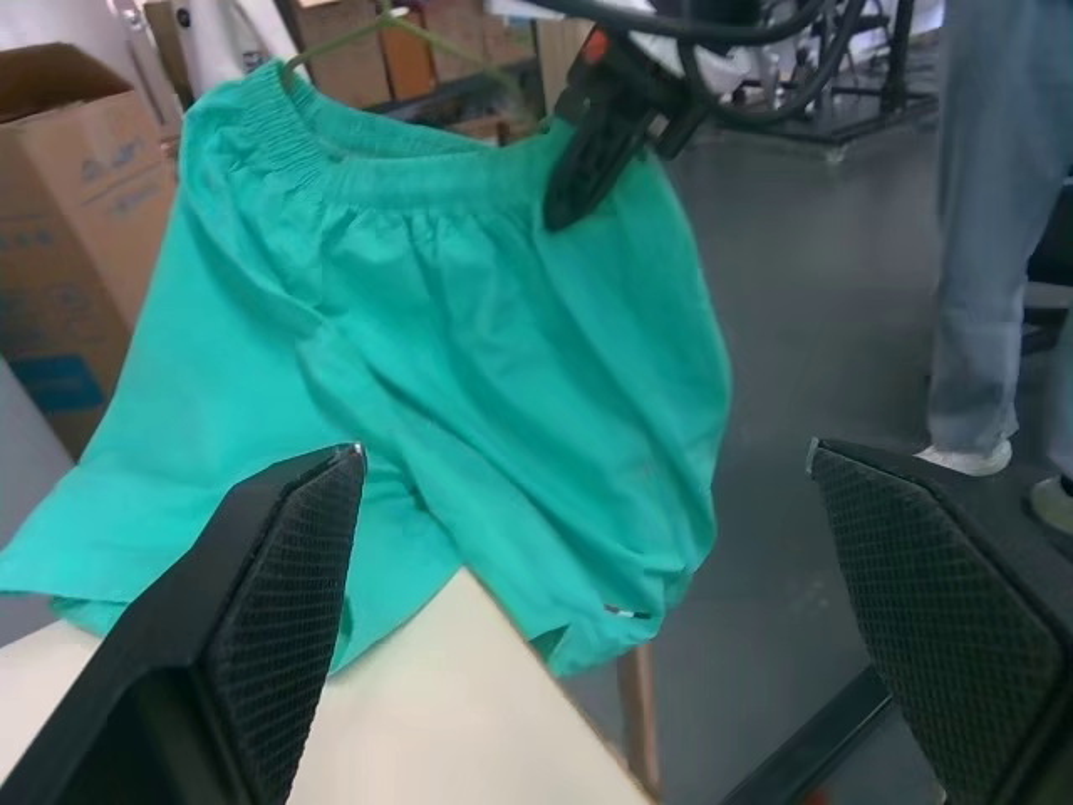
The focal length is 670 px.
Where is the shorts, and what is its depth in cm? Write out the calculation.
Pixel: (455, 368)
Opposite edges: (132, 337), (717, 459)
Size in pixels = sqrt((717 - 132)**2 + (459 - 337)**2) = 598 px
Physical size ~ 34.5 cm
Depth = focal length * physical size / size in pixels = 670 * 34.5 / 598 = 38.7 cm
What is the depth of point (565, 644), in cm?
34.5
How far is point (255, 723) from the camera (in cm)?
6.6
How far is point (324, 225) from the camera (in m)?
0.369
